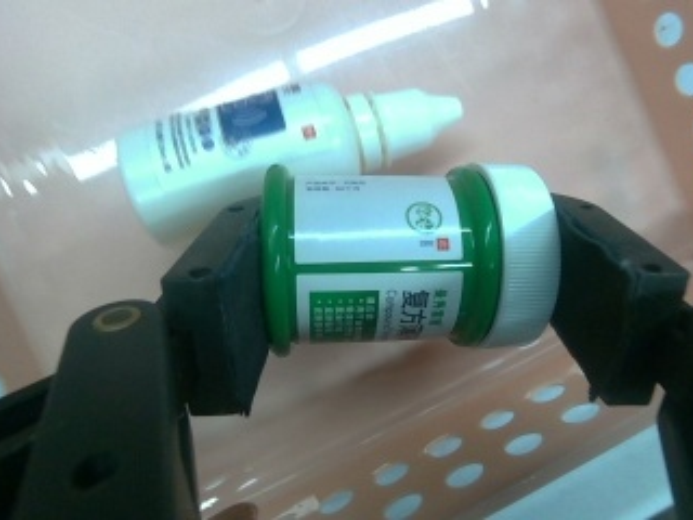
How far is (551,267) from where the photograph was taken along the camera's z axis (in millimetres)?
81

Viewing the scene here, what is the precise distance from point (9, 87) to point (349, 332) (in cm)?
12.1

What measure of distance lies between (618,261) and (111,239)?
0.418 ft

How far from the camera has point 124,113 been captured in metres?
0.137

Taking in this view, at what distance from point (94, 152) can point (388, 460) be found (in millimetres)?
117

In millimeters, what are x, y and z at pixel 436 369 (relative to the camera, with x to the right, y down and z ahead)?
(27, 33, 138)

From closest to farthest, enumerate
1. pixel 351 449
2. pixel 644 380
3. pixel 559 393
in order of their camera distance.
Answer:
pixel 644 380 < pixel 559 393 < pixel 351 449

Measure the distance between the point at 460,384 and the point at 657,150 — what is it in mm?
97

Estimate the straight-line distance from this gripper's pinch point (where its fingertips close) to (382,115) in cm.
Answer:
3.6

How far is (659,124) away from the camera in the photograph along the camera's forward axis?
13.8 cm

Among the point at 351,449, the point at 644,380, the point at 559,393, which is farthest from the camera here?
the point at 351,449

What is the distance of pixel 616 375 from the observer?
64 mm

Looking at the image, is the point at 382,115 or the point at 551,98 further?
the point at 551,98

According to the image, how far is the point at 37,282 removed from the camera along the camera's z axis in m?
0.136

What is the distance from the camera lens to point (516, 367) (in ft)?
0.452

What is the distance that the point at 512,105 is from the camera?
14.2cm

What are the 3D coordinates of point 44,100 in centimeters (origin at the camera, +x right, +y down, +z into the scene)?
(-8.3, -4.4, 13.6)

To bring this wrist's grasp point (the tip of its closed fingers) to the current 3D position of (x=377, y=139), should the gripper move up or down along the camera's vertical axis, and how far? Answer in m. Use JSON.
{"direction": "up", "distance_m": 0.026}

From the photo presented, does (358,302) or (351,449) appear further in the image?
(351,449)

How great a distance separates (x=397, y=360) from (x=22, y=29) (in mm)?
140

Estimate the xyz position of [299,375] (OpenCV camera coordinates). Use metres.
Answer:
(-0.013, 0.033, 0.137)

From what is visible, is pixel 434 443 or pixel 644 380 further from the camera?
pixel 434 443

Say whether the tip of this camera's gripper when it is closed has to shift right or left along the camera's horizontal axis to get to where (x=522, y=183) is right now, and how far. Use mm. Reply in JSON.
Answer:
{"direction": "right", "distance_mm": 21}

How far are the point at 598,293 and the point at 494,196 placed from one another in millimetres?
29

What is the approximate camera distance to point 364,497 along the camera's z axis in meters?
0.112

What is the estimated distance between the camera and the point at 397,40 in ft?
0.462

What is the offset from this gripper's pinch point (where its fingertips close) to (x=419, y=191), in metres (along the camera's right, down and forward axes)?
(0.001, -0.009, -0.016)
